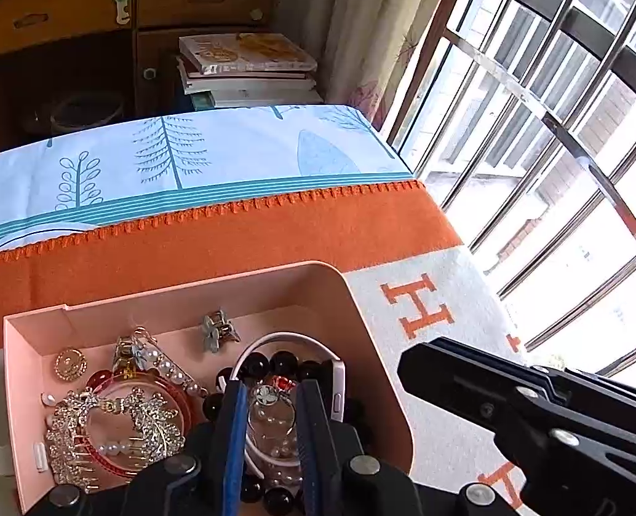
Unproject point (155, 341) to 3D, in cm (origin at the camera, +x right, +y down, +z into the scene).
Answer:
(-8.7, 4.4, 18.7)

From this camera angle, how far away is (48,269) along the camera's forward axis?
203 mm

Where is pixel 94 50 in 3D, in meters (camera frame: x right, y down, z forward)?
(-0.579, -0.595, 0.791)

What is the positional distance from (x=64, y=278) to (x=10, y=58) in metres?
1.028

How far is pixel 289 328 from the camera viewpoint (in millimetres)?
223

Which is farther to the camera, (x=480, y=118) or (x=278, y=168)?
(x=480, y=118)

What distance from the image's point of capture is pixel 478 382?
0.350 feet

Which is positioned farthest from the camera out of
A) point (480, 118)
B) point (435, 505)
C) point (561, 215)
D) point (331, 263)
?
point (561, 215)

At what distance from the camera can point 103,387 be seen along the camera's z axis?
160 millimetres

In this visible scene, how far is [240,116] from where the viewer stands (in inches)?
13.90

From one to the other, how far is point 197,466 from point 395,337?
0.623 feet

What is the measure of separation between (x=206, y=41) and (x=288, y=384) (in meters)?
0.740

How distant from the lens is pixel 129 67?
35.65 inches

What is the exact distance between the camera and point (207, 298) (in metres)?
0.190

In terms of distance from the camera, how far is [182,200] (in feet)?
0.880

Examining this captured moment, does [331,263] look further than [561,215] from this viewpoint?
No

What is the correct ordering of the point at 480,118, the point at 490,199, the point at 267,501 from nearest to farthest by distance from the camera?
1. the point at 267,501
2. the point at 480,118
3. the point at 490,199

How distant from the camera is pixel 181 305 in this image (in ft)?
0.607

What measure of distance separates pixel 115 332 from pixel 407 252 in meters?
0.216

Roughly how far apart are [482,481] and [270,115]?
36.6cm

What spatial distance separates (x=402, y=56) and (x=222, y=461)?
0.604 meters

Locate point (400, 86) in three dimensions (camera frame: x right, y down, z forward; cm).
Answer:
(14.2, -28.5, 57.3)

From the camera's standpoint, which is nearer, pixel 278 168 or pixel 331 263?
pixel 331 263
